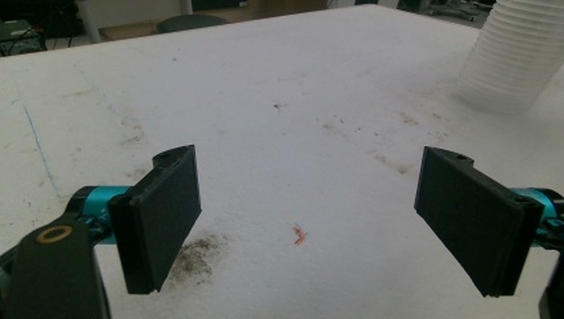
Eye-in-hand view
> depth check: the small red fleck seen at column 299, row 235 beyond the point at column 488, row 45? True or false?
False
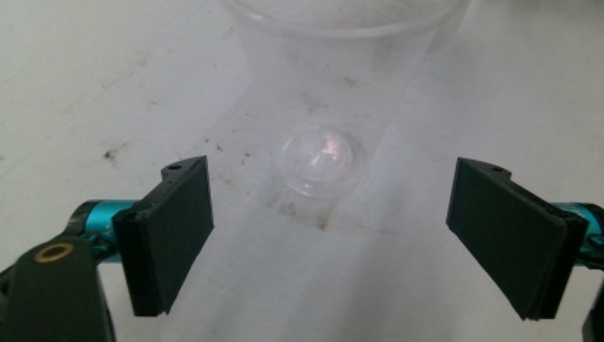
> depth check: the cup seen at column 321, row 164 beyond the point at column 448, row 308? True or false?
True
